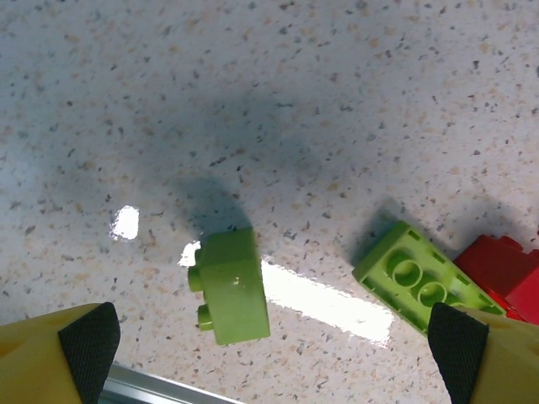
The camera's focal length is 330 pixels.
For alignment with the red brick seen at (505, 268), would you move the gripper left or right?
Right.
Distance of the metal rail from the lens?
15.3 cm.
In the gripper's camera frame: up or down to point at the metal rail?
Down.
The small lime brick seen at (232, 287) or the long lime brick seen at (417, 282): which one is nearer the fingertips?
The small lime brick.
